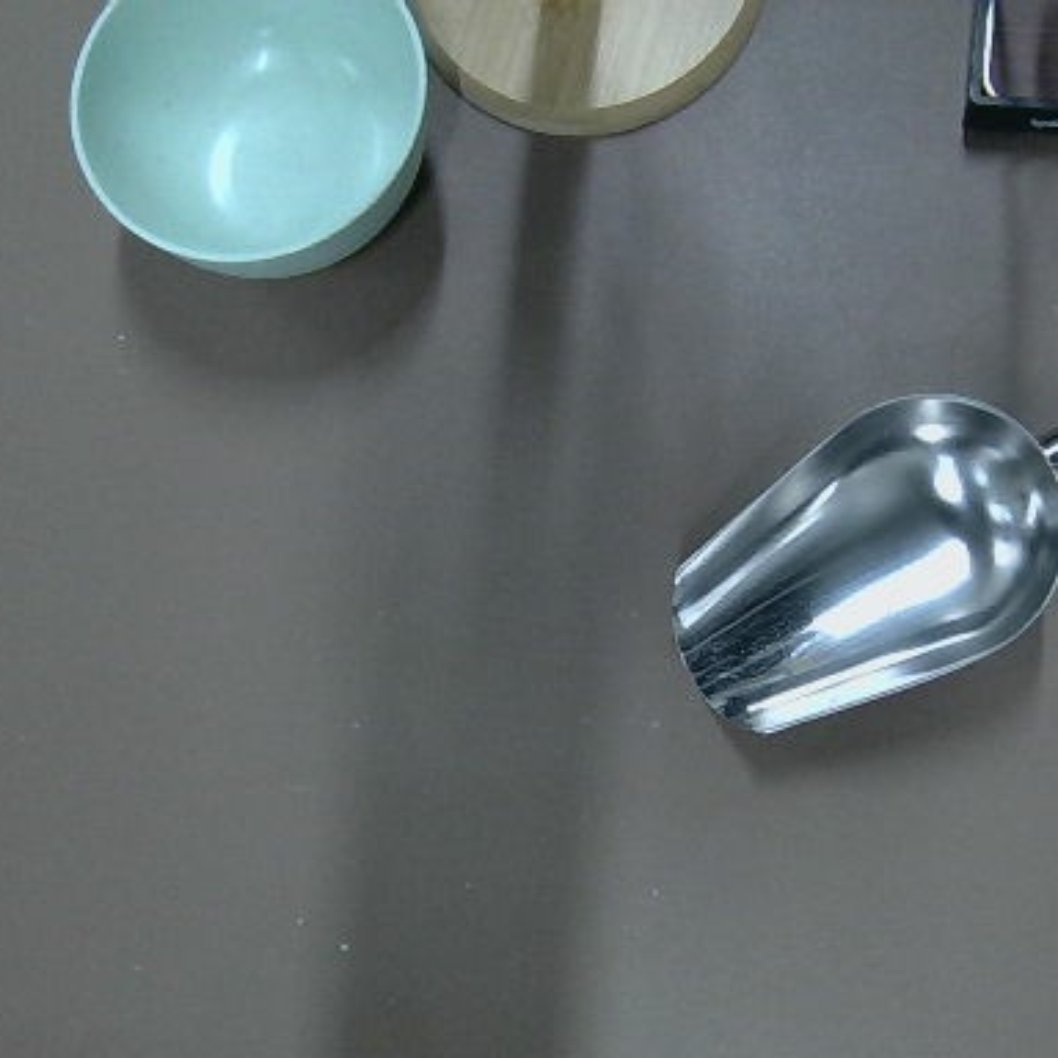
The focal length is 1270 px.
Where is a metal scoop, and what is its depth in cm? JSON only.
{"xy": [905, 549], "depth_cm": 46.3}
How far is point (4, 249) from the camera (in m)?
0.528
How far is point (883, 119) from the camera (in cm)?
51.4
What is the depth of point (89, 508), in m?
0.509
